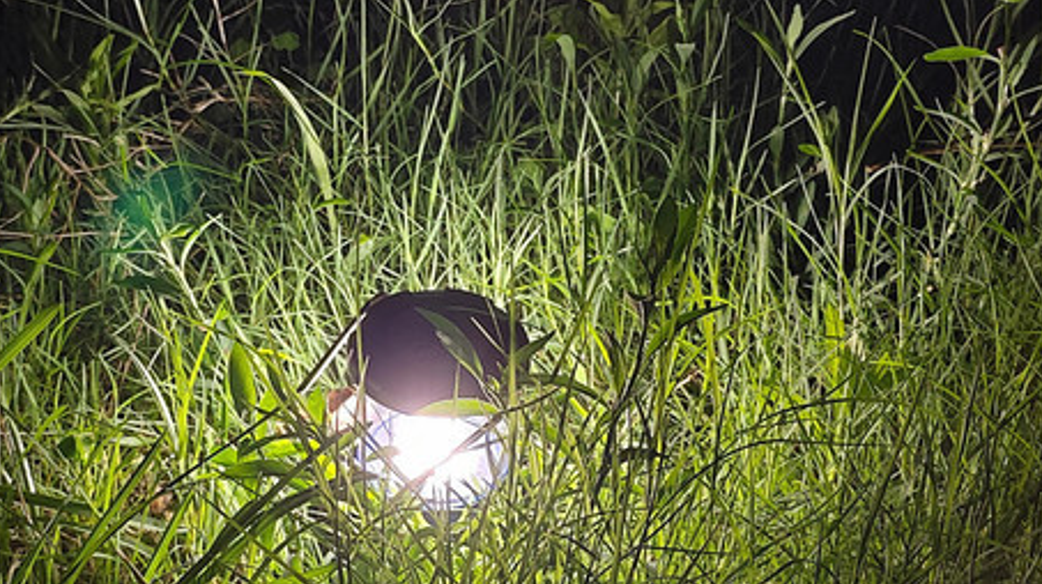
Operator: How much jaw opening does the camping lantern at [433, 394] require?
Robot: My estimate is 0.09 m.
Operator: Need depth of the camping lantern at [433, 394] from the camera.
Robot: Estimated at 1.29 m.
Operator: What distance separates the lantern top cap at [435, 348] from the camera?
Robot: I'd estimate 1.29 m.
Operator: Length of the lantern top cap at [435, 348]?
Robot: It measures roughly 0.09 m.
